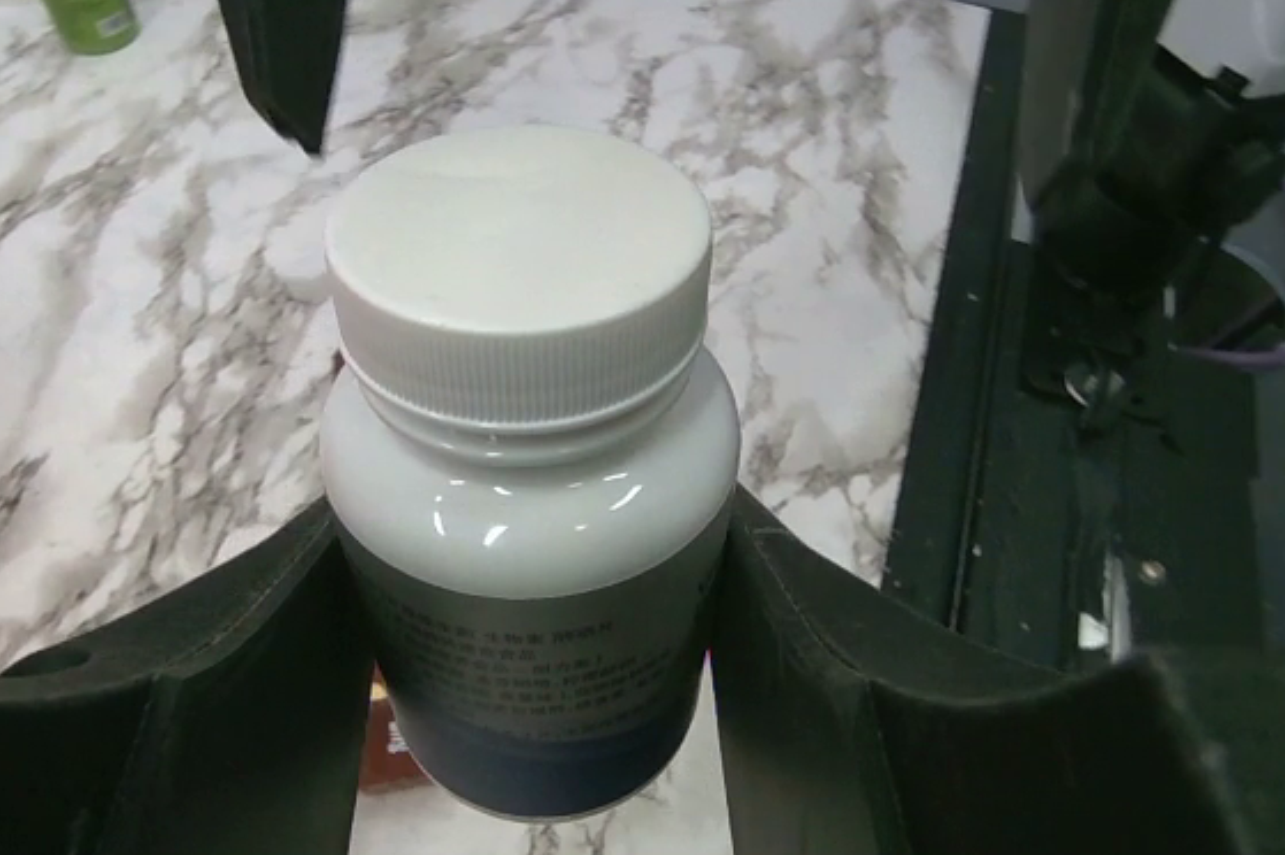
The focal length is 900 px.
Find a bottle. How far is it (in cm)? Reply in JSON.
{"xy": [529, 421], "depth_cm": 8.1}
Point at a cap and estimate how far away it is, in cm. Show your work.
Location: (520, 270)
Endpoints: (332, 279), (706, 279)
Size in the image = 706 − 332 = 374 px
Physical size ≈ 3.4 cm
Depth = focal length × physical size ÷ size in the image = 900 × 3.4 ÷ 374 = 8.2 cm
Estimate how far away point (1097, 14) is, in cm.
8.7
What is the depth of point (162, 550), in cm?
38.9
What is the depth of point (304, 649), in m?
0.101
